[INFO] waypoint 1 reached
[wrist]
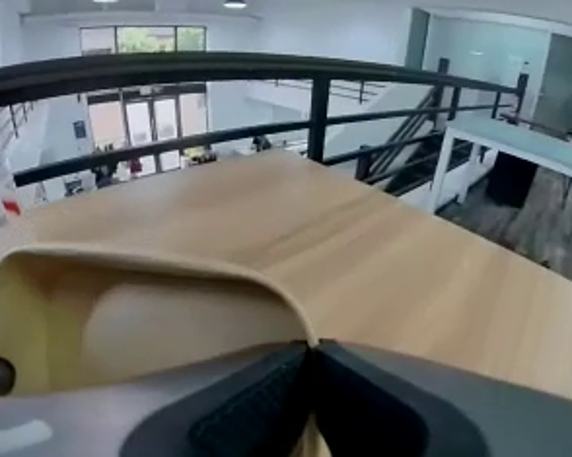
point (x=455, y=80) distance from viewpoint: 5.0 ft
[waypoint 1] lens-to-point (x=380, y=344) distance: 1.0 ft
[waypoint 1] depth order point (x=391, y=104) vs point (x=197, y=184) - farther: point (x=391, y=104)
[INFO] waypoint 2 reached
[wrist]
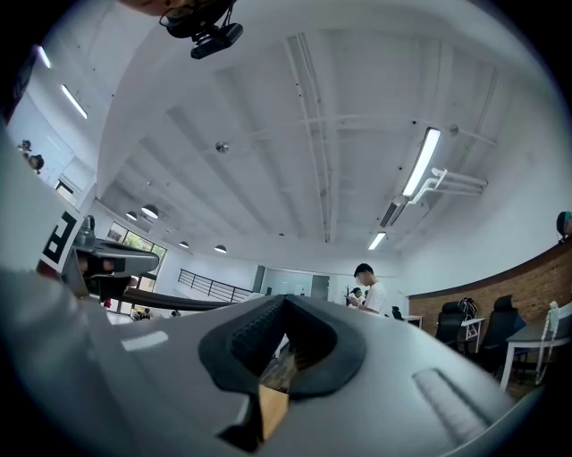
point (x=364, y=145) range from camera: 5.7 ft
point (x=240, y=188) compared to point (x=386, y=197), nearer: point (x=386, y=197)
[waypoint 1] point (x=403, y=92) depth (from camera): 11.9 ft
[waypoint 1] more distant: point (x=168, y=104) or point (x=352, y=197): point (x=168, y=104)
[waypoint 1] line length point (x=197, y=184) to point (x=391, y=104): 12.2 ft
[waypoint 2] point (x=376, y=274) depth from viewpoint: 13.2 ft
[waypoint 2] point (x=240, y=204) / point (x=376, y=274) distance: 16.9 ft
